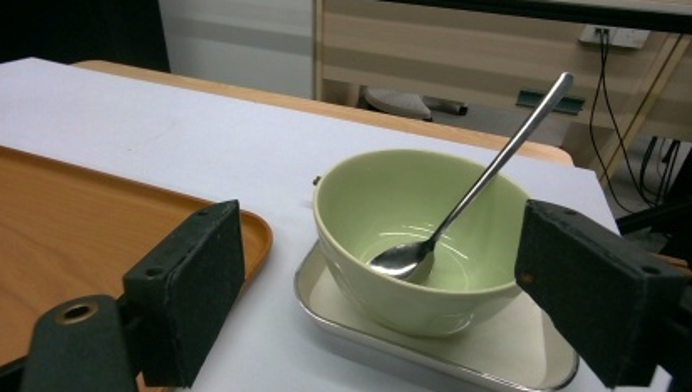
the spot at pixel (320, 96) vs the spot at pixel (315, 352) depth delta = 1.349 m.
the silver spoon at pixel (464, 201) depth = 0.216 m.
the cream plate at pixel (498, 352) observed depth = 0.192 m.
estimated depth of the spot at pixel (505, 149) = 0.218 m.
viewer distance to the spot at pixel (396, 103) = 1.884 m.
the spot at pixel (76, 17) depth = 1.213 m.
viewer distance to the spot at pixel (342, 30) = 1.376 m.
